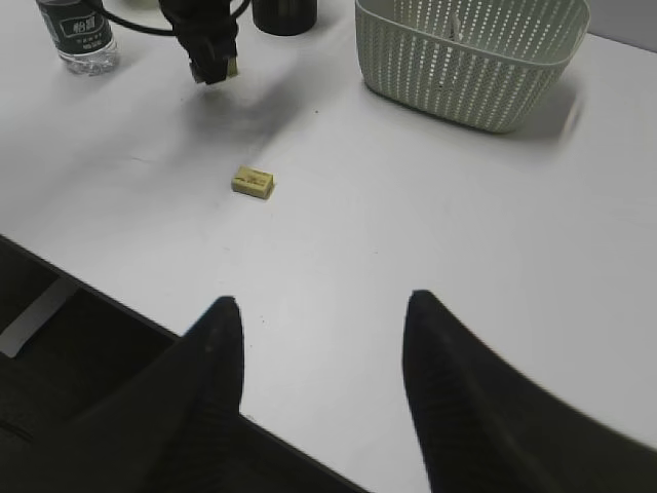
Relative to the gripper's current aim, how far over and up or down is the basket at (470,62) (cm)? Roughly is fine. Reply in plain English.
To line the gripper up with the basket, it should move 13 cm right and 2 cm up.

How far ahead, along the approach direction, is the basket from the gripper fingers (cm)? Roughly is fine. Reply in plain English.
The axial distance from the jaws to the basket is 36 cm.

